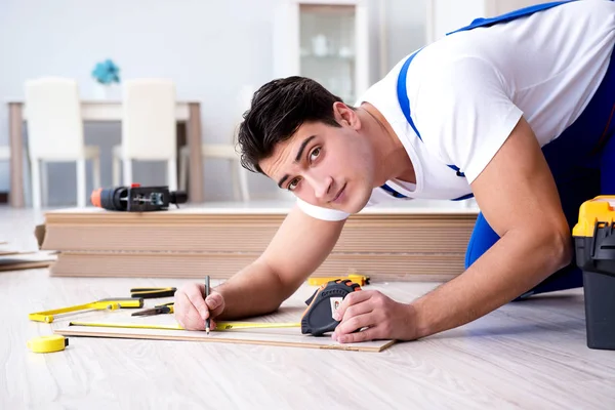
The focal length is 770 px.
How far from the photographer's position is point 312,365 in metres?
1.39

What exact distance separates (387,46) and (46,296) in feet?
25.3

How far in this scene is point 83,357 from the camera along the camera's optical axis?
1.50 metres

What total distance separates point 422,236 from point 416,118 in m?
1.07

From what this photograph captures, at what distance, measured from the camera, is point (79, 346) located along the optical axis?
160 cm

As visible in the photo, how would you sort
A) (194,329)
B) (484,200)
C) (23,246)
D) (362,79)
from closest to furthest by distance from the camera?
(484,200)
(194,329)
(23,246)
(362,79)

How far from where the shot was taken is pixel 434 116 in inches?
57.2

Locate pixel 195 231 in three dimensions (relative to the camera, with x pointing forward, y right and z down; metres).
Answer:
(2.75, -0.40, 0.09)

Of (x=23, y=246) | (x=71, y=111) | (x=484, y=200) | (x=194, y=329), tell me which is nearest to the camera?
(x=484, y=200)

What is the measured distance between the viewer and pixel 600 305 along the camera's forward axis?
142 cm

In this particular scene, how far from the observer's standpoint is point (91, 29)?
29.8 feet

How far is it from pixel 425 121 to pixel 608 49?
0.50 meters

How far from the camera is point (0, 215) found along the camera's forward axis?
21.0ft

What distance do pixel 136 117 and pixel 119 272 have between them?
4612 mm

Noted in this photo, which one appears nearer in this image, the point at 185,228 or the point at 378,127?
the point at 378,127

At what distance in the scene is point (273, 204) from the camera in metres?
7.37

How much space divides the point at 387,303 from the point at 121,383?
50 cm

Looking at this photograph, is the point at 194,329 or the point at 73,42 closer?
the point at 194,329

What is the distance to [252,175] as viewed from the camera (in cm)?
949

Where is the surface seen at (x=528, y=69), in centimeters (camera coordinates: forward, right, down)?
(159, 46, -28)

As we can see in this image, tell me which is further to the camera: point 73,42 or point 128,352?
point 73,42

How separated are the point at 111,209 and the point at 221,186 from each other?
261 inches

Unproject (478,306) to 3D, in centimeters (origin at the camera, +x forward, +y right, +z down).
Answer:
(144, 32, 19)
